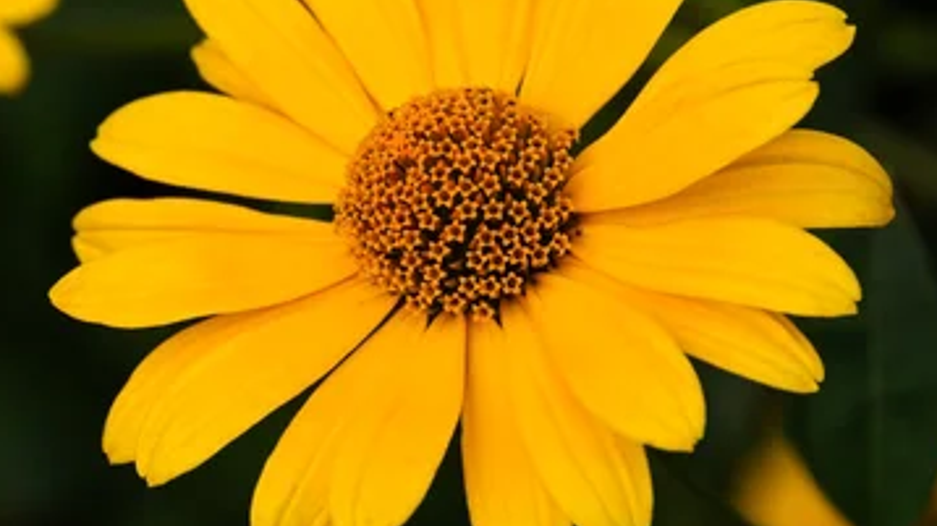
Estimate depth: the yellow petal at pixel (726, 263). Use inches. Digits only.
7.8

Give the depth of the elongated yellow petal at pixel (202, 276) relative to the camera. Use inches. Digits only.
8.3

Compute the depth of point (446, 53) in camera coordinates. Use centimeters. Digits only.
22.0

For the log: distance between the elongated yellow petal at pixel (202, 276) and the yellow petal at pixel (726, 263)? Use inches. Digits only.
1.5

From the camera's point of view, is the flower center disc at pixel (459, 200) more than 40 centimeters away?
nope

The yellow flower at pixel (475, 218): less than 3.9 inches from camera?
nope

